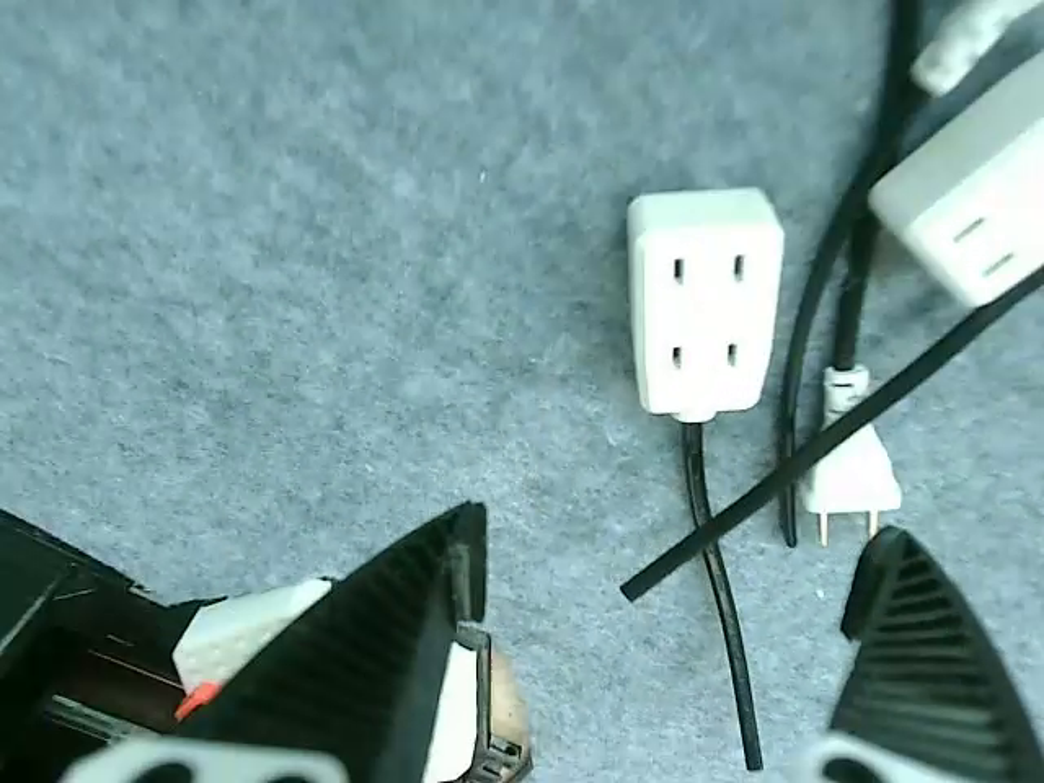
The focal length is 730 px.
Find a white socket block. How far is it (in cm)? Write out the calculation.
Pixel: (707, 300)
Endpoints: (706, 191), (706, 420)
Size in pixels = 420 - 191 = 229 px
Physical size: about 5.2 cm
Depth = focal length * physical size / size in pixels = 730 * 5.2 / 229 = 16.6 cm
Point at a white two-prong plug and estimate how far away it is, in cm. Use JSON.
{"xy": [850, 475], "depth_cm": 18.8}
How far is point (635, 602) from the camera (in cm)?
23.5
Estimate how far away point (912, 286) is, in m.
0.173
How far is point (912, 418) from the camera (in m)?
0.191
